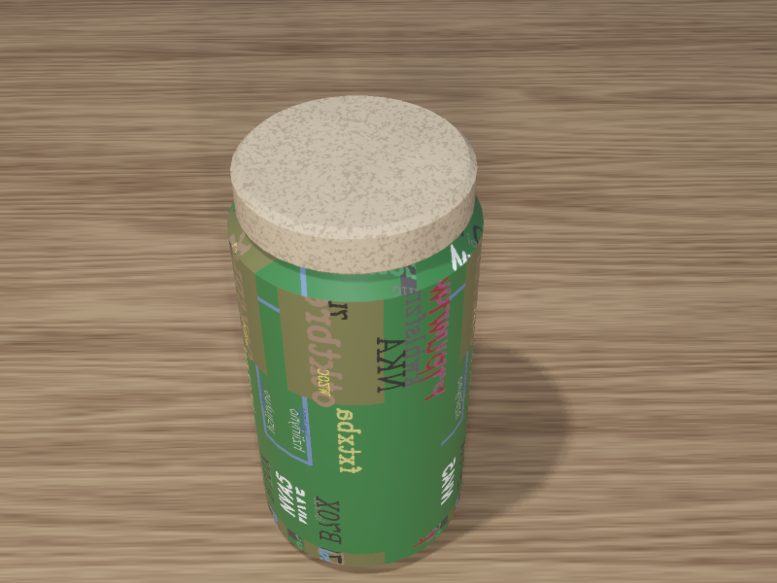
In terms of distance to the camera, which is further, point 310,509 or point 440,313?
point 310,509

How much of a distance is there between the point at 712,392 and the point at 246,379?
191 mm

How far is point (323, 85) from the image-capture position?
57.1 centimetres

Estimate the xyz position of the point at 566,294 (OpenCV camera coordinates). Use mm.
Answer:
(81, 2, 433)

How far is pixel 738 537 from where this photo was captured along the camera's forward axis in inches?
13.32

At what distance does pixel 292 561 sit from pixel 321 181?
150 mm

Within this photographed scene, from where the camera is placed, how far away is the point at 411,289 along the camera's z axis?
24.4 centimetres

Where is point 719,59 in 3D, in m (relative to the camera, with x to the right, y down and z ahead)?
(0.206, -0.145, 0.595)

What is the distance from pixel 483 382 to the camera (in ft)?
1.291

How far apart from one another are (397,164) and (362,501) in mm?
110

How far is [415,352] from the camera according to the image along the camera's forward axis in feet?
0.850

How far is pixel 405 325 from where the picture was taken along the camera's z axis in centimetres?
25.1

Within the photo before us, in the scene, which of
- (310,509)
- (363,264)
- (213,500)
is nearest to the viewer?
(363,264)

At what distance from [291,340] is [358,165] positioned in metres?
0.050

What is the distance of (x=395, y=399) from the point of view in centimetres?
26.9

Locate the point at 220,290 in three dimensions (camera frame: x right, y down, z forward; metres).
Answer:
(-0.077, -0.001, 0.436)

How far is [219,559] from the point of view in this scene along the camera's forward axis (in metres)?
0.332

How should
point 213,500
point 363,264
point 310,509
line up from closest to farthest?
1. point 363,264
2. point 310,509
3. point 213,500

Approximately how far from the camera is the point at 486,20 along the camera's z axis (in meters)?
0.634

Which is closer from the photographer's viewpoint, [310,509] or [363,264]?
[363,264]

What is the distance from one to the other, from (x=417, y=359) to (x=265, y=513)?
0.385 ft

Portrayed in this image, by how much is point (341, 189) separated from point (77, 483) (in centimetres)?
18.2
